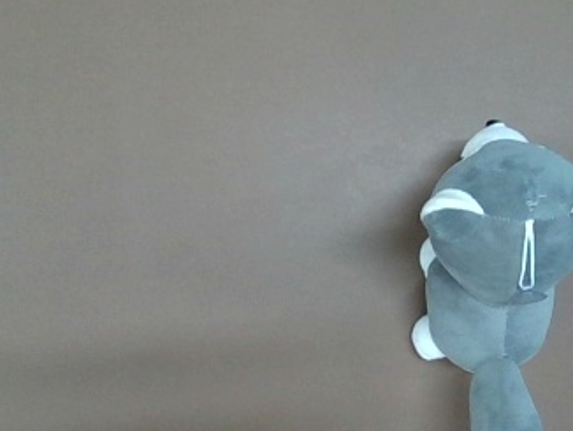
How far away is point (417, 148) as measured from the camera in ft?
1.956

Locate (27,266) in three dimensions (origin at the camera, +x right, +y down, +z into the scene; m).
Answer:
(-0.227, 0.046, 0.610)

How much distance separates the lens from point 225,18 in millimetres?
608

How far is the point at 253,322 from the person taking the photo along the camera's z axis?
59.8cm

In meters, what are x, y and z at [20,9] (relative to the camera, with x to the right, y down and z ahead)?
(-0.227, -0.174, 0.617)

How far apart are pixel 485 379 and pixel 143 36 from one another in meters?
0.404

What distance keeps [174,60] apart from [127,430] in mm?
327

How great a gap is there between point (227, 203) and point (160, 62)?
0.133 metres

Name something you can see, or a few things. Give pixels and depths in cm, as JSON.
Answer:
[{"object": "grey plush", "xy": [512, 273], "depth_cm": 45.3}]

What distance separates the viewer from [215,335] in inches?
23.61

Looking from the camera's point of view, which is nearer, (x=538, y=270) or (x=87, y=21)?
(x=538, y=270)

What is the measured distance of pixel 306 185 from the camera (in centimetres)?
60.0

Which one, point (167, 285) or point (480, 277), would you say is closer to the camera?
point (480, 277)

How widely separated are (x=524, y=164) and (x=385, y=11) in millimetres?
215

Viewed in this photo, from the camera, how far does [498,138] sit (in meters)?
0.503

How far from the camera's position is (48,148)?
2.008 feet

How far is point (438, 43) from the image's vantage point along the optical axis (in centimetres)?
59.8

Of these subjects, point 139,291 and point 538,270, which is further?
point 139,291
